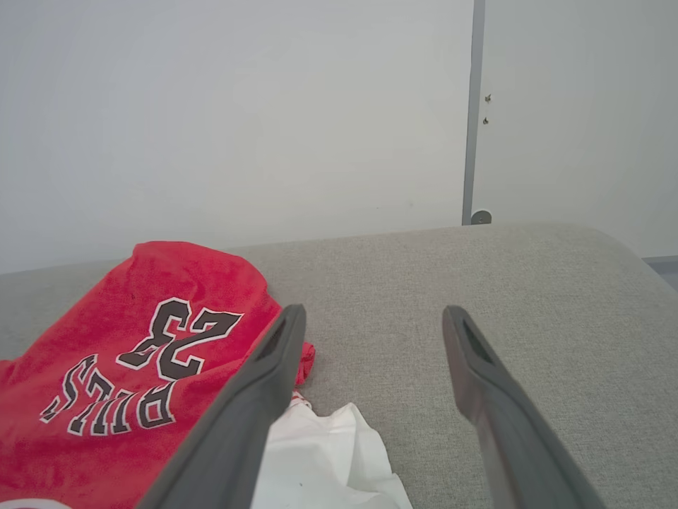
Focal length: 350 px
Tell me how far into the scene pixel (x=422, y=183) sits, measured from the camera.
Roughly 64.4 centimetres from the viewpoint.
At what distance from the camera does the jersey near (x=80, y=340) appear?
35.1 centimetres from the camera.
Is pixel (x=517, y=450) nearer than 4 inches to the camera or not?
Yes
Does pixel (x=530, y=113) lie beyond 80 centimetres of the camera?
No
